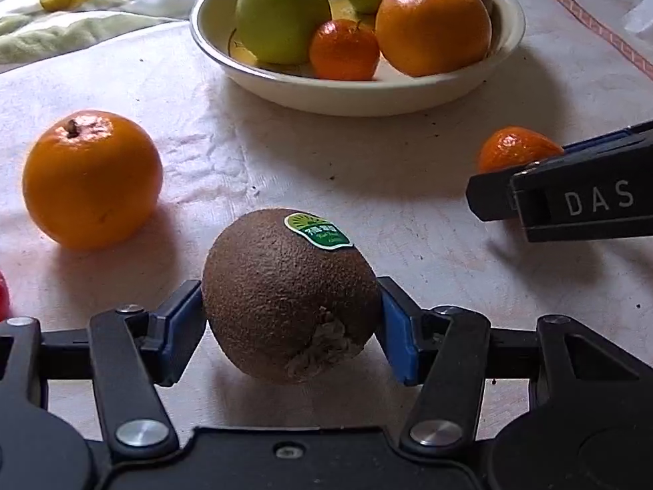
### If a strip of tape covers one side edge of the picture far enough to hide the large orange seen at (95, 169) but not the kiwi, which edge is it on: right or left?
Left

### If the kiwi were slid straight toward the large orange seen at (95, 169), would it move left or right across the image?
Left

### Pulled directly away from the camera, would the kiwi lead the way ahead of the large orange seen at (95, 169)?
No

